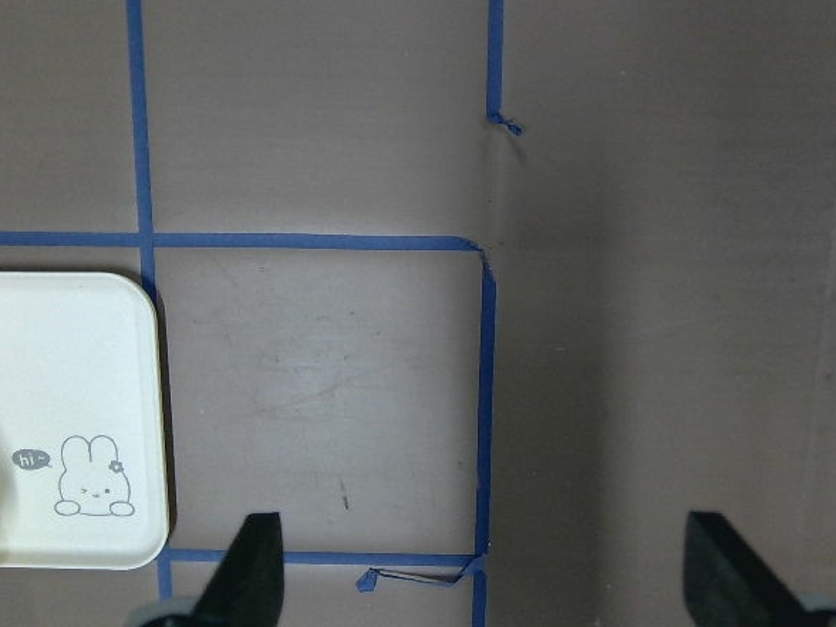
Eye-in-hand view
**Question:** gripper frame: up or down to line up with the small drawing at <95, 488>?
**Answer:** down

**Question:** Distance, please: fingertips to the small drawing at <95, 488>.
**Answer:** 43.2 cm

